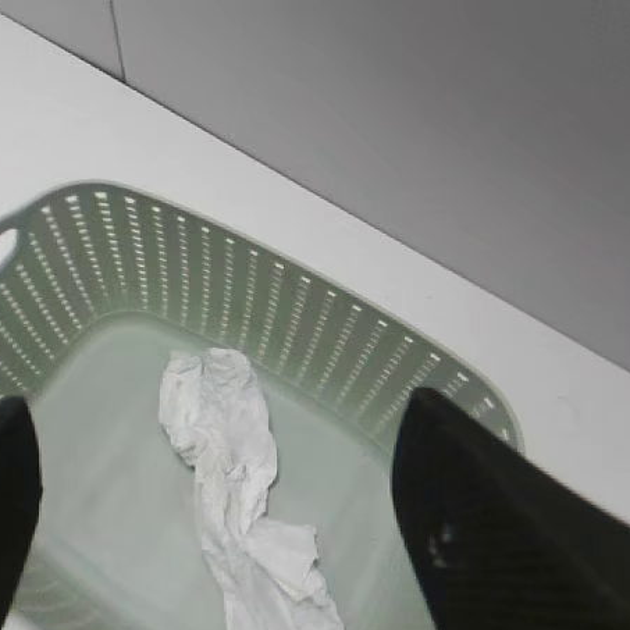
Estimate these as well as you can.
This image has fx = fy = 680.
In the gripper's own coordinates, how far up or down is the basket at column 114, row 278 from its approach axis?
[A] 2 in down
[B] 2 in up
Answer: A
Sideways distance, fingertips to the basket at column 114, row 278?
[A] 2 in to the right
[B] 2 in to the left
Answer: B
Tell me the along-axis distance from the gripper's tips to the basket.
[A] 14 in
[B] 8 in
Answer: B
